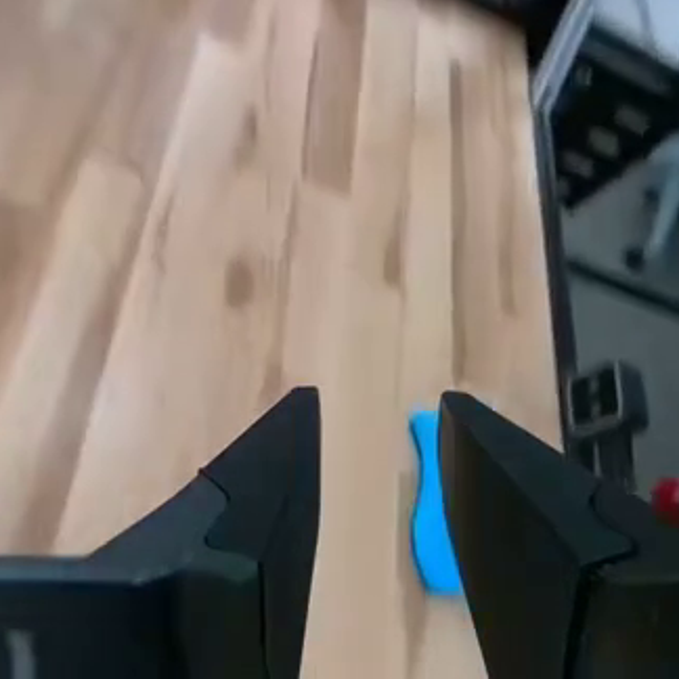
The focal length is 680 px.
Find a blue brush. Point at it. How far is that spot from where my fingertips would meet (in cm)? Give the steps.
Where the fingertips would meet: pixel (392, 425), depth ≈ 11.0 cm
Blue brush: pixel (434, 554), depth ≈ 38.3 cm
Forward = object depth - fingertip depth = 38.3 - 11.0 = 27.3 cm
Right of the fingertips ≈ 4.9 cm
Down from the fingertips ≈ 12.1 cm
Straight-line distance = sqrt(forward^2 + right^2 + down^2) = sqrt(27.3^2 + 4.9^2 + 12.1^2) = 30.3 cm
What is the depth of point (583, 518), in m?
0.07
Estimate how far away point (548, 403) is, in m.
0.49
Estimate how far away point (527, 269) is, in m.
0.55
